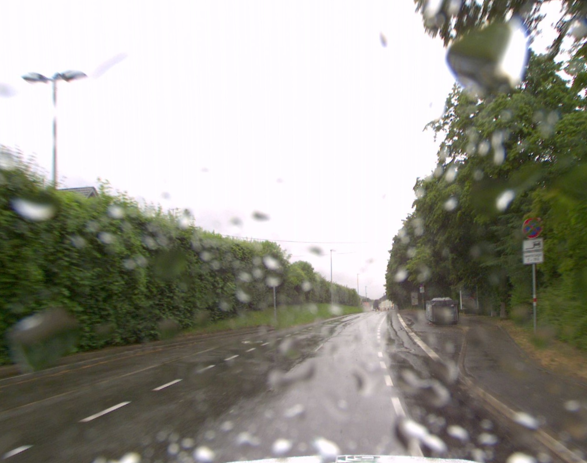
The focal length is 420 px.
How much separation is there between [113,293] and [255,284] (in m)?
13.6

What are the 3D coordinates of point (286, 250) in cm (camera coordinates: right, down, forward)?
(-42, 152, 3169)

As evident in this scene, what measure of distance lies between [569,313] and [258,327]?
17857 mm

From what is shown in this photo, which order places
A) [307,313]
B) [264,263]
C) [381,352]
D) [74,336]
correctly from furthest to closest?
[307,313] > [264,263] > [74,336] > [381,352]

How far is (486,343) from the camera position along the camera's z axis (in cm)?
1204

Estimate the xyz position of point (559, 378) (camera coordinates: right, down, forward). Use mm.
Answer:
(4550, 2443, 6371)

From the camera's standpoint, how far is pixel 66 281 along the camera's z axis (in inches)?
461

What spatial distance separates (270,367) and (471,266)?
615 inches

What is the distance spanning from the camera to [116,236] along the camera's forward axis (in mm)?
13617

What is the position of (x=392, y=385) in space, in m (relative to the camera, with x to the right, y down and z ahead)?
(1.76, 2.70, 6.94)

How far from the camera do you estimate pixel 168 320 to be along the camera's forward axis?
16.8 m

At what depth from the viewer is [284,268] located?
31.4 meters

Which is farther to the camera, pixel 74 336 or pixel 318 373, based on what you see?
pixel 74 336

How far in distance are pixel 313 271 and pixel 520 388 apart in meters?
37.9

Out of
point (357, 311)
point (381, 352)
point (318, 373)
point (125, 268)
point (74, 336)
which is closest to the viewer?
point (318, 373)

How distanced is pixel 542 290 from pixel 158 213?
12.9 metres

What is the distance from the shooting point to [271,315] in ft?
89.8

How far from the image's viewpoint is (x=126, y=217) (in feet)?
49.1

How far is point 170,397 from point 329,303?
127 ft

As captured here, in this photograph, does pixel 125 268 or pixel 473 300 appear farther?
pixel 473 300

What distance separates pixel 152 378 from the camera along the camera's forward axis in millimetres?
14894

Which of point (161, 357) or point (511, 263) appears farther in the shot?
point (511, 263)

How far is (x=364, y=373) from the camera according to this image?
8.13 metres
